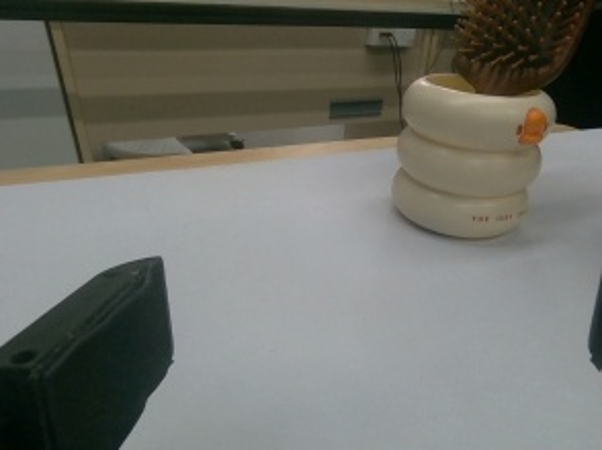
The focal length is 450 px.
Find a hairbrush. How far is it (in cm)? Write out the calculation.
Pixel: (521, 33)
Opposite edges: (459, 48), (574, 48)
Size in the image = 574 − 459 = 115 px
Real size ≈ 7.3 cm
Depth = focal length × real size / size in the image = 450 × 7.3 / 115 = 28.6 cm
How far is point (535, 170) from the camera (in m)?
0.302
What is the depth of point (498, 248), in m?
0.311
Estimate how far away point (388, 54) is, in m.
1.548
